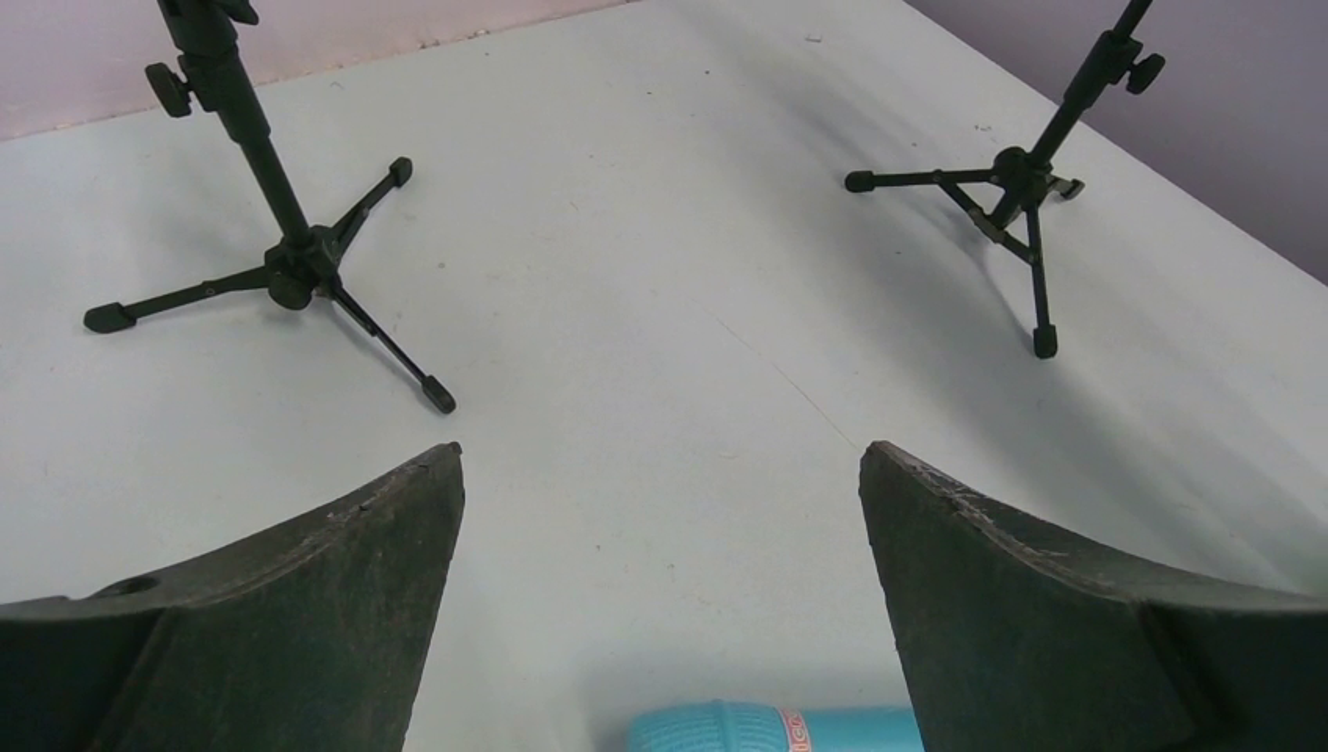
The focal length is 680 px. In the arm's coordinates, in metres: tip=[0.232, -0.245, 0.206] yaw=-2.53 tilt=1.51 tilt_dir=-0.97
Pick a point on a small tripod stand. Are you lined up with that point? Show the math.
Small tripod stand: pixel (296, 273)
Spot straight below the gripper: (621, 678)
Error right in the image ≈ -0.194 m
Error up in the image ≈ 0.202 m
Image right, in the arm's axes = (cos(yaw), sin(yaw)) = (cos(-2.53), sin(-2.53)) = (-0.819, -0.574)
Image up, in the arm's axes = (-sin(yaw), cos(yaw)) = (0.574, -0.819)
Move = error right × image right + error up × image up = -0.194 × (-0.819, -0.574) + 0.202 × (0.574, -0.819) = (0.275, -0.054) m
Goal = tip + move = (0.232, -0.245) + (0.275, -0.054) = (0.507, -0.299) m
Length of the move = √(0.275² + (-0.054)²) = 0.280 m
Lined up (within 0.02 m)? 0.280 ≥ 0.02, so no
